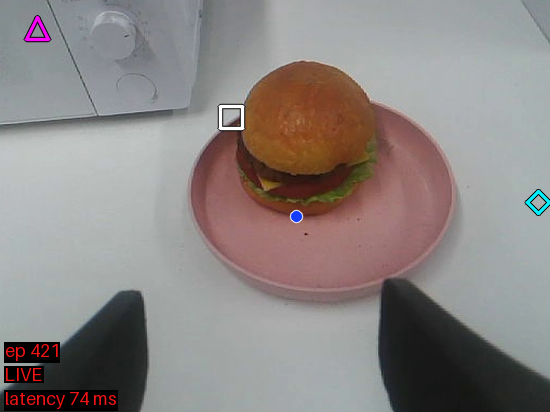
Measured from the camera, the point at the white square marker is 53 cm away.
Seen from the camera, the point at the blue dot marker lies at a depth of 43 cm.
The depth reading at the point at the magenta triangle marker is 44 cm.
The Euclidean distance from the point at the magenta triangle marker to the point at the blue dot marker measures 27 cm.
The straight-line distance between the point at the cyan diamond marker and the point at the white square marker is 28 cm.
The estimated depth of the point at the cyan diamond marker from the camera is 44 cm.
